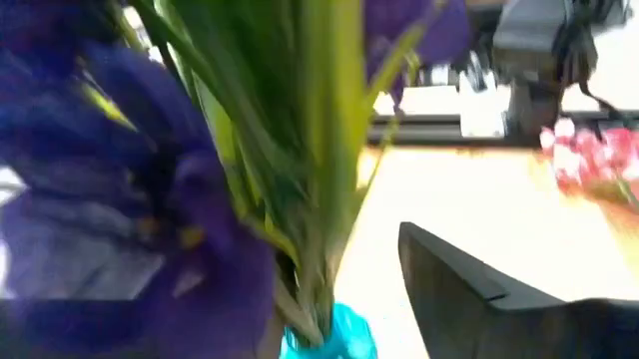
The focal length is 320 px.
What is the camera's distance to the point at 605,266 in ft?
0.872

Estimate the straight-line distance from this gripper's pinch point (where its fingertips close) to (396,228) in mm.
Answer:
247

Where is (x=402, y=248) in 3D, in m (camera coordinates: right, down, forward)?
(0.025, 0.021, 0.100)

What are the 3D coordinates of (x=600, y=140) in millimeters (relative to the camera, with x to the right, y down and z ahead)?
(281, -43, 323)

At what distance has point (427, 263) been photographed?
8.4 centimetres

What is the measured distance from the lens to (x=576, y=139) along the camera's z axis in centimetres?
33.7

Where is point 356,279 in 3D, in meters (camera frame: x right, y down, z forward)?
(0.034, 0.093, 0.307)

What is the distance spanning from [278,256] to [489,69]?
0.526 m

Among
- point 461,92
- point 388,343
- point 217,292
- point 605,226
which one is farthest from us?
point 461,92

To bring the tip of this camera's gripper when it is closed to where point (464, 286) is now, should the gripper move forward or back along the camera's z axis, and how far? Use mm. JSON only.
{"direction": "back", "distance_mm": 42}

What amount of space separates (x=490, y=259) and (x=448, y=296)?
0.840ft

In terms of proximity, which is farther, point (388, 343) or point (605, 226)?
point (605, 226)

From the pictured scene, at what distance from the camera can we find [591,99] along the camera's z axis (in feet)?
1.280

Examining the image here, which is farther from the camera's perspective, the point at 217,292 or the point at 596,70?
the point at 596,70

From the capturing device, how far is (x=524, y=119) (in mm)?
386

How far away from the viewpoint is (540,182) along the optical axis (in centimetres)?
35.3

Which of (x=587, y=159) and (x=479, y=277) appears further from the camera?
(x=587, y=159)

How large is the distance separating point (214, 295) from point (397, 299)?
0.252 m

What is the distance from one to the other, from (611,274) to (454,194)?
0.487ft

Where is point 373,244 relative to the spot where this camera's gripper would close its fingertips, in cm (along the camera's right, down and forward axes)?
(4.4, 4.6, 22.5)

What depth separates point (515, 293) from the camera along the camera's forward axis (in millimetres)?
62

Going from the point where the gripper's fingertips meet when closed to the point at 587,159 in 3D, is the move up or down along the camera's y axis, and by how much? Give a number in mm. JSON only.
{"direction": "up", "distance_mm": 42}

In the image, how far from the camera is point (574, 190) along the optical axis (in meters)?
0.334

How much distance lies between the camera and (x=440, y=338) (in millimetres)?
78

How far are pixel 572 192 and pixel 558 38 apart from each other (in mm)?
155

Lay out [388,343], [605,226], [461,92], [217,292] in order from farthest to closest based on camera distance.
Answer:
[461,92] > [605,226] > [388,343] > [217,292]
